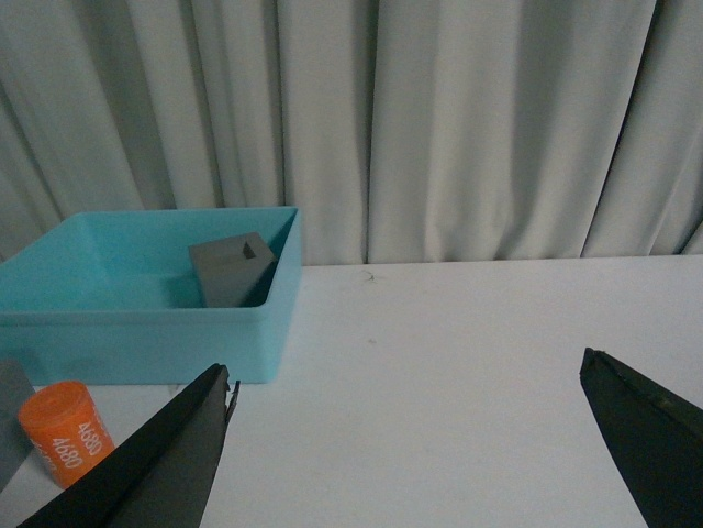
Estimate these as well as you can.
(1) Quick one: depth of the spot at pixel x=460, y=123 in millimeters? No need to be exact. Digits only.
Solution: 543
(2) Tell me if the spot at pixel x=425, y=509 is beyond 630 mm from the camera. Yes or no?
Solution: No.
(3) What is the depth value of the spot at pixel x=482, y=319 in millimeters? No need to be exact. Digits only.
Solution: 540
